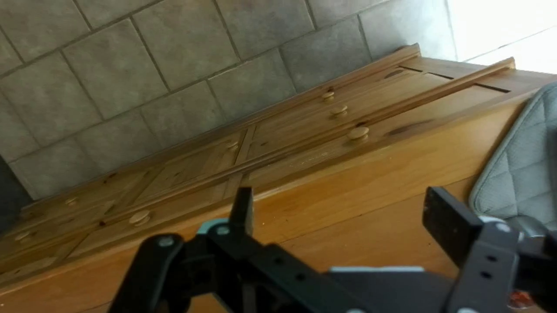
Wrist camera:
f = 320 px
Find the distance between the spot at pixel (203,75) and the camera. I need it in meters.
Depth: 1.244 meters.

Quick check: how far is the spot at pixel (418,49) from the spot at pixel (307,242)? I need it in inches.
That's roughly 37.1 inches.

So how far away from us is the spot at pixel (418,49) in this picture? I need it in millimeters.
About 1134 millimeters.

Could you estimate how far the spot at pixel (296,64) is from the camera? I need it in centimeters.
That's 123.2 centimeters.

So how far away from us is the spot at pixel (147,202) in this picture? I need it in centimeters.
79.0 centimeters, roughly.

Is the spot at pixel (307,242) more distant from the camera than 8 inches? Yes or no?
yes

